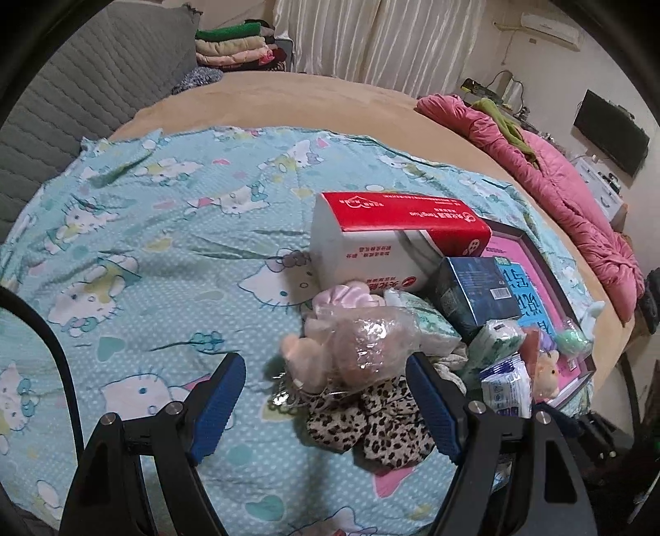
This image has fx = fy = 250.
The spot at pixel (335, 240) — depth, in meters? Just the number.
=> 0.193
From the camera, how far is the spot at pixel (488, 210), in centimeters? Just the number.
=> 43.2
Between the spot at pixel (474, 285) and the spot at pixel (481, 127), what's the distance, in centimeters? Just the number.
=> 97.9
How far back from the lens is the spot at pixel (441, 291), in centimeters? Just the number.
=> 22.2
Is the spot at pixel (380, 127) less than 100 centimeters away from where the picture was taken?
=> yes
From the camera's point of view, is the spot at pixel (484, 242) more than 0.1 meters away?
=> yes
